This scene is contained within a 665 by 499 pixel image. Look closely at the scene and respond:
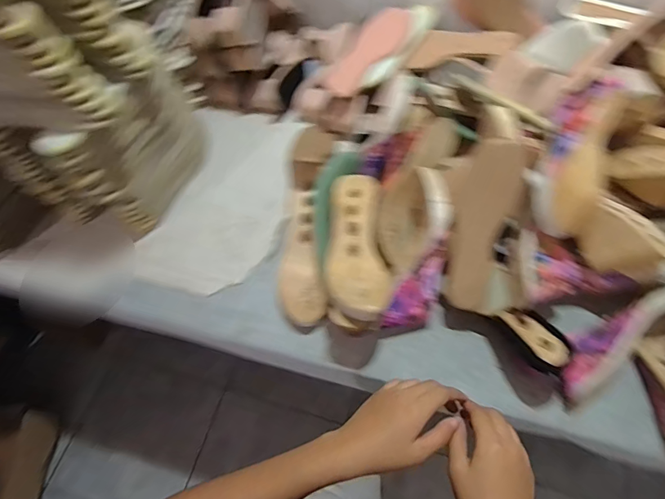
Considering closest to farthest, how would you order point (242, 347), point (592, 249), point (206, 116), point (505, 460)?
point (505, 460) < point (592, 249) < point (242, 347) < point (206, 116)

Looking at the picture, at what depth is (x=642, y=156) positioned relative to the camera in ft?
1.844

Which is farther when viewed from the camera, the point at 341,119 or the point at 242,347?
the point at 341,119

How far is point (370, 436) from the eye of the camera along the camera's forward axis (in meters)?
0.382

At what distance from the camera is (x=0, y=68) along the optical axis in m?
0.499

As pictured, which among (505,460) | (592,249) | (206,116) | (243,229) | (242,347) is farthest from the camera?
(206,116)

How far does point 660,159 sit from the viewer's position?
1.800ft

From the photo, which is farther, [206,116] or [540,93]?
[206,116]

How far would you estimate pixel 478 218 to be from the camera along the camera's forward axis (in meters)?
0.572

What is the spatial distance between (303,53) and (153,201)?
0.419m

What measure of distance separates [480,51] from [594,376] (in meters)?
0.597

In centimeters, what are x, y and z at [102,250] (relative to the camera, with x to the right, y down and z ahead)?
(-45.9, 0.3, 86.4)

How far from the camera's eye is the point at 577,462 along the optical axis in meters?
1.103

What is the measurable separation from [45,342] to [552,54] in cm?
150.3

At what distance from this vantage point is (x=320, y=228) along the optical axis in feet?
2.106

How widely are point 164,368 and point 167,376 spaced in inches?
1.12

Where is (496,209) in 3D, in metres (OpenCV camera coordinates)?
(0.224, -0.055, 0.556)

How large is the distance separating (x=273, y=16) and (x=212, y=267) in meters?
0.510

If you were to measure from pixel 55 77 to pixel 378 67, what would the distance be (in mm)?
506

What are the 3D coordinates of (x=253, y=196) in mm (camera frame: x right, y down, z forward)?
(-139, -95, 752)

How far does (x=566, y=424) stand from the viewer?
54.6cm

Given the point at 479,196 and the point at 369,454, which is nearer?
the point at 369,454

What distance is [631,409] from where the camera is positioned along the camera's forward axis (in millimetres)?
548
